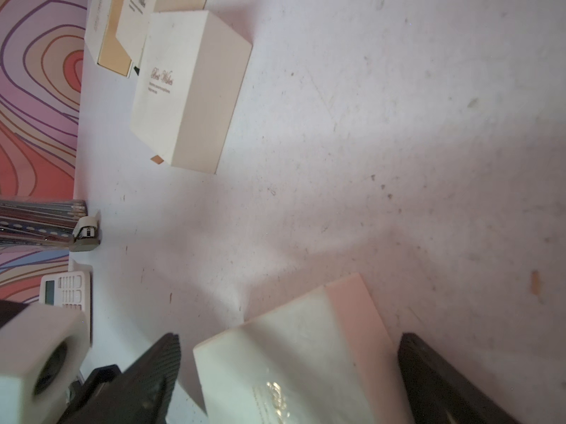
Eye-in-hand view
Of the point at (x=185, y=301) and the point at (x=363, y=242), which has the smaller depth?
point at (x=363, y=242)
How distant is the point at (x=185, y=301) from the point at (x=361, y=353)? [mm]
166
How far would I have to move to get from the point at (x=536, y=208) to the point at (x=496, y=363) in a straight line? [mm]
51
